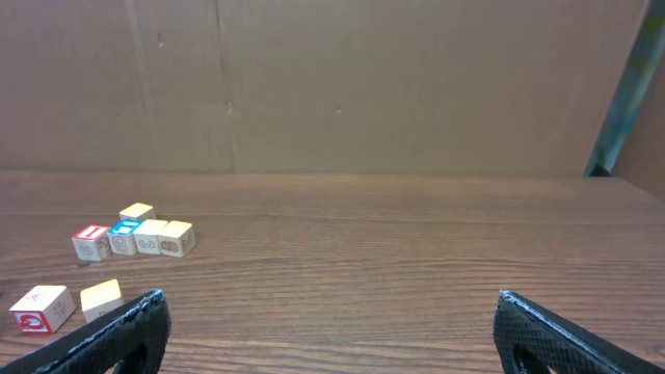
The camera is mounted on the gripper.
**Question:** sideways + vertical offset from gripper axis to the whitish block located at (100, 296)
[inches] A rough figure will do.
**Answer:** left: 8 in, down: 6 in

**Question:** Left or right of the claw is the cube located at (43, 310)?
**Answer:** left

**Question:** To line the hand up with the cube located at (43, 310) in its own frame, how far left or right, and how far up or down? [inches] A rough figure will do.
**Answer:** left: 10 in, down: 6 in

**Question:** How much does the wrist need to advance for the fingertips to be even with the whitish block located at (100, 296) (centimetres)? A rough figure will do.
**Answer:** 16 cm

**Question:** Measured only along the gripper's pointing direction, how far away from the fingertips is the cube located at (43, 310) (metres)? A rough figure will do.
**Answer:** 0.15 m

